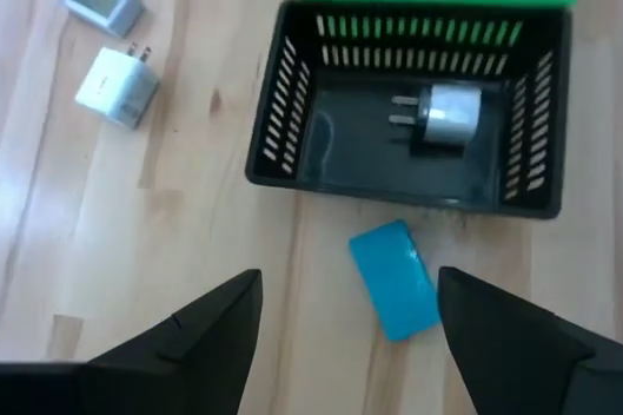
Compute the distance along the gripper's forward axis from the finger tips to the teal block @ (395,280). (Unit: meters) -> Estimated 0.094 m.
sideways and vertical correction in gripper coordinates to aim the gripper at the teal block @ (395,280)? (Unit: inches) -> You'd move 1.3 in right and 2.1 in down.
